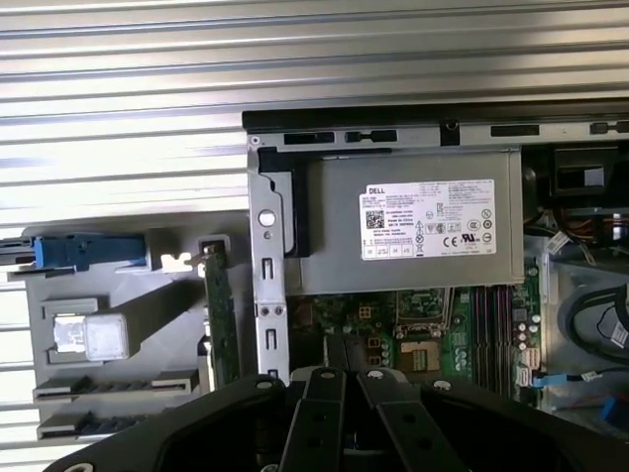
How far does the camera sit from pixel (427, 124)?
21 cm
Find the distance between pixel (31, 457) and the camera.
39 cm
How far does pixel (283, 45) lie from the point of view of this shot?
37 cm
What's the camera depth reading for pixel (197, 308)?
37 cm
